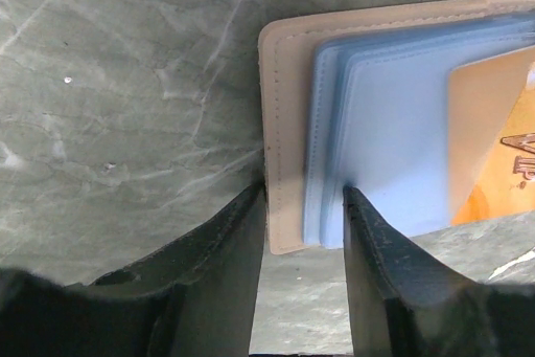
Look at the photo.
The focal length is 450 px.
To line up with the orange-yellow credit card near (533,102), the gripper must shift right.
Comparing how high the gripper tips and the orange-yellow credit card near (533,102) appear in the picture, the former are lower.
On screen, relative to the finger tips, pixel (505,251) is lower.
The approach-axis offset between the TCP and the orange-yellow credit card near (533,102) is 1.2 centimetres.
